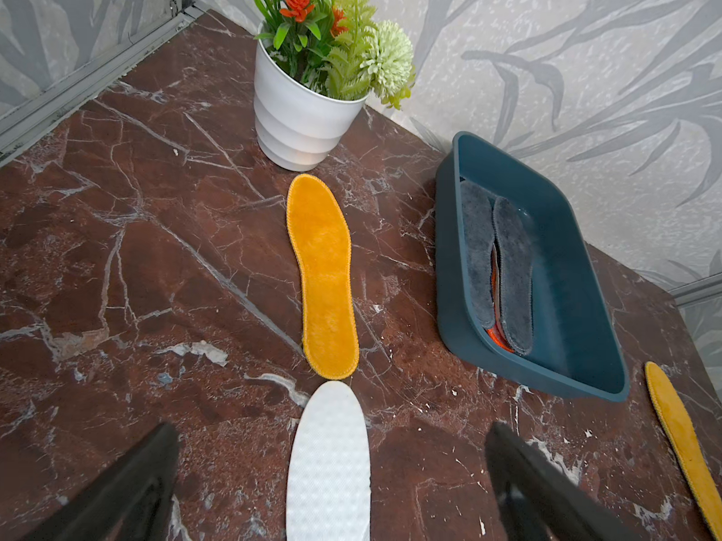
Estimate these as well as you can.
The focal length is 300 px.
(1) Relative to where the hand is now, is the yellow insole near (319,235) left or right?
Solution: Looks like left.
(2) Relative to where the hand is now, is the plant pot near (301,121) left or right?
Solution: Looks like left.
(3) As seen by the hand camera, should the hand move up or down to line up on the plant pot near (301,121)?
Solution: Shift up.
(4) How far must the end effector move forward until its tips are level with the plant pot near (301,121)?
Solution: Around 28.4 centimetres to go.
